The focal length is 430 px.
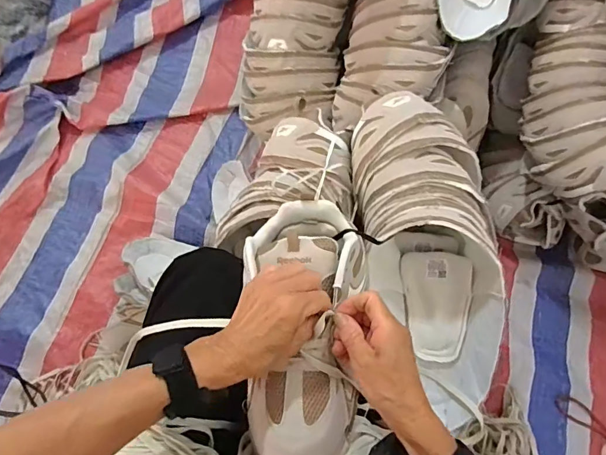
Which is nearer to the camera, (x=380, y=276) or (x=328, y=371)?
(x=328, y=371)

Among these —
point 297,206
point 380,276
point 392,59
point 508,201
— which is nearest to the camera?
point 297,206

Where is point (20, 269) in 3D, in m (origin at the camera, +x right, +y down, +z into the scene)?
(-0.526, 0.078, 0.806)

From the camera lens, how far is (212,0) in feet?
3.392

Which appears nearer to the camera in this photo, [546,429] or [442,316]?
[442,316]

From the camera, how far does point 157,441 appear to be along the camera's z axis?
392mm

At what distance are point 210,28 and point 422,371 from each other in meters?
0.901

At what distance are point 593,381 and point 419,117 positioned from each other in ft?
1.904

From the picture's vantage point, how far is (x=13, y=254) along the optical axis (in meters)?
0.813

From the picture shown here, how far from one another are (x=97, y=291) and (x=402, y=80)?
24.99 inches

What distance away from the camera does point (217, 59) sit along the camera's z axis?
3.330 ft

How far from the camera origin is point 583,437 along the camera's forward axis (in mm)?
705

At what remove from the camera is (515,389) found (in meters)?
0.729

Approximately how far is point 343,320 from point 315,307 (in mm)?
34

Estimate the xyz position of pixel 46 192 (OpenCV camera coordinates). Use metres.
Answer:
(-0.506, -0.069, 0.856)

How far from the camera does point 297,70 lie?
70.8cm

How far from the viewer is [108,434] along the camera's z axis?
29.8 cm

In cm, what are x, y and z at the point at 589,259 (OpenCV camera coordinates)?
(54.1, 6.0, 80.8)

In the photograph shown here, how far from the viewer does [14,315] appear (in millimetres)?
765

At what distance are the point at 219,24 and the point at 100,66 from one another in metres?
0.290

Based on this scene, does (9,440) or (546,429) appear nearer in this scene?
(9,440)

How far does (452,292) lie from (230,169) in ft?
1.606

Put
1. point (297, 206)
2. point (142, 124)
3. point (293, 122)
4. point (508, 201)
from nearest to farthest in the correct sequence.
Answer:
1. point (297, 206)
2. point (293, 122)
3. point (508, 201)
4. point (142, 124)
